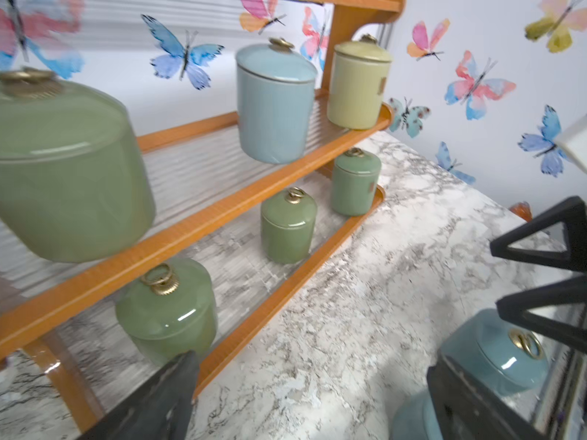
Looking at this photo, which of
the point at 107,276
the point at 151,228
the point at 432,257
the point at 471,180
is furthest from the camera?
the point at 471,180

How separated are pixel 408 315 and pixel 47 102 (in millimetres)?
399

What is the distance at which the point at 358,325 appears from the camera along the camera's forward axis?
1.057ft

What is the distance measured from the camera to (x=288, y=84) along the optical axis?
0.222 metres

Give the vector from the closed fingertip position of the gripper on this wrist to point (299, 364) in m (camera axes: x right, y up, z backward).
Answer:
(0.001, -0.104, -0.189)

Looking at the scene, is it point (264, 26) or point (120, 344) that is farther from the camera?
point (264, 26)

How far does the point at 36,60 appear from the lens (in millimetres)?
392

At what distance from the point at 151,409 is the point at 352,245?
0.376 m

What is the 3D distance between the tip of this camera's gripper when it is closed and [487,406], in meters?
0.056

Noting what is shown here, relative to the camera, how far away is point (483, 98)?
1.964 ft

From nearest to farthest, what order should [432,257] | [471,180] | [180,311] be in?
[180,311] → [432,257] → [471,180]

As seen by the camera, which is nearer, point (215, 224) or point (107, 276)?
point (107, 276)

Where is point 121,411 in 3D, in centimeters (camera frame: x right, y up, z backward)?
(-4.4, -4.6, -6.6)

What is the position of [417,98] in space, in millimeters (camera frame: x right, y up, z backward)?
(384, 350, -739)

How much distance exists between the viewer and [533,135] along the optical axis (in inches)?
21.18

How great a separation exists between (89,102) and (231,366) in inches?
9.92

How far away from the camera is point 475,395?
0.068 meters

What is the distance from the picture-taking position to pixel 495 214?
54.1 cm

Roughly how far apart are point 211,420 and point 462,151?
0.799 m

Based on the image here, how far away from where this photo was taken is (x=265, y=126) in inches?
9.73

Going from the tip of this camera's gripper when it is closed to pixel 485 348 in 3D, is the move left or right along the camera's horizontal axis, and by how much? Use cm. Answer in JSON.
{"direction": "right", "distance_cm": 19.5}

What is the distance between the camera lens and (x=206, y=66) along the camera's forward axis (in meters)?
0.527

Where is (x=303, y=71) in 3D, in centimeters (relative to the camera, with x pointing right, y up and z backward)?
(1.1, 12.9, -23.1)

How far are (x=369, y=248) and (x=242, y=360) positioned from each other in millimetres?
257

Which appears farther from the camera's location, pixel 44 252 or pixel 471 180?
pixel 471 180

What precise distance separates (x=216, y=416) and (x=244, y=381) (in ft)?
0.120

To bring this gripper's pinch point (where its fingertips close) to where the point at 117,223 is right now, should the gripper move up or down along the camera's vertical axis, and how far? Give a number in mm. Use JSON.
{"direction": "up", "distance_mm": 50}
